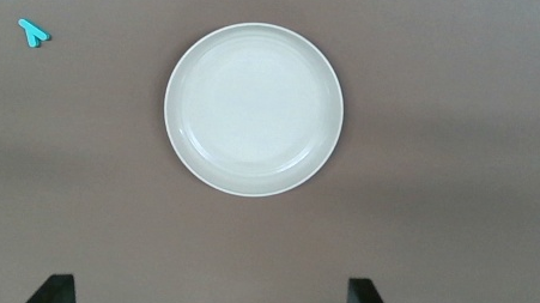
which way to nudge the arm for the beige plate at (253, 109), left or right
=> Right.
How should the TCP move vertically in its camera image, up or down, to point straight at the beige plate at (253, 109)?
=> Up.
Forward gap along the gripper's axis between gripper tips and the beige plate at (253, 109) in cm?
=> 37.6 cm.
